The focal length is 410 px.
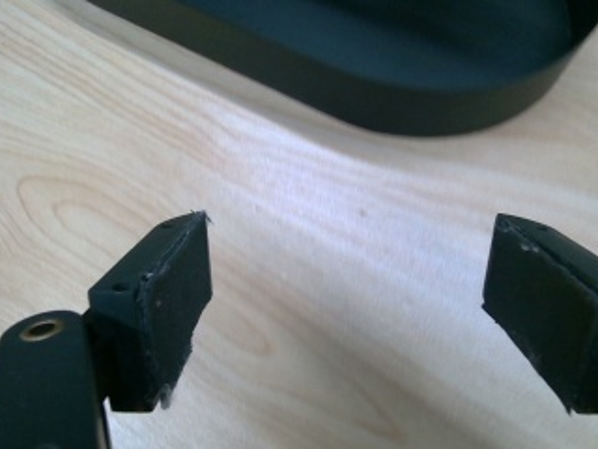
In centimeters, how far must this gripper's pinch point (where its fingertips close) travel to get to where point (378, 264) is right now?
3.9

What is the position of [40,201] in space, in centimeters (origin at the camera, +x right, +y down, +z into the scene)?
(-10.4, -0.9, 16.7)

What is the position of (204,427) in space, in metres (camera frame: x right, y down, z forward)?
(-0.029, 0.064, 0.128)

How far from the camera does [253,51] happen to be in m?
0.168

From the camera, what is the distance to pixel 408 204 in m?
0.156

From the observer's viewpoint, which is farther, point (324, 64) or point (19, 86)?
point (19, 86)

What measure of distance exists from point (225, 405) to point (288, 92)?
0.125m

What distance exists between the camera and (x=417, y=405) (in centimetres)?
12.7

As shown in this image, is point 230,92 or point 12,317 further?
point 230,92

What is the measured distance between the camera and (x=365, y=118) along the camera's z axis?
165 millimetres

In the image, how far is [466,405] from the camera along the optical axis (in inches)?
4.95

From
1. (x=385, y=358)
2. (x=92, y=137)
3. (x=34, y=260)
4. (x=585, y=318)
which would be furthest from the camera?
(x=92, y=137)

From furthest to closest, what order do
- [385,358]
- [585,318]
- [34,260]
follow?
[34,260]
[385,358]
[585,318]

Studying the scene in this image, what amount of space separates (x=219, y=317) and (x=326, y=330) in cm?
3.7

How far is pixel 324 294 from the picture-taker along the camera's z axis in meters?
0.143

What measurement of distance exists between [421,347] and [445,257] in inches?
1.33

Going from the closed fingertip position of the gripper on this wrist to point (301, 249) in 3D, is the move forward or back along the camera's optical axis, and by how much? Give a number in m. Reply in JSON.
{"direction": "forward", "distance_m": 0.039}

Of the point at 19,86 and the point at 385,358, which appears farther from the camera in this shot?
the point at 19,86

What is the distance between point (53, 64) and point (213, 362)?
16.4 cm

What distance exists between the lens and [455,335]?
135mm

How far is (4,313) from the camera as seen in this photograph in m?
0.148

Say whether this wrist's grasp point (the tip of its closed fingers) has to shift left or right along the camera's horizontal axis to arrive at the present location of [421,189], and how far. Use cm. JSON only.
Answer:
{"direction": "right", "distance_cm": 3.5}

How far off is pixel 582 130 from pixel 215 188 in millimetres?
154

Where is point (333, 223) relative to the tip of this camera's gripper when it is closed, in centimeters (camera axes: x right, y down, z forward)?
(0.0, -0.7, 4.2)

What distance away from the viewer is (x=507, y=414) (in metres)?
0.124

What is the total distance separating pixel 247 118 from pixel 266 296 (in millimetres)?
79

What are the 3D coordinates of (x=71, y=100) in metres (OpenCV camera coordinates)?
(-0.103, -0.056, 0.188)
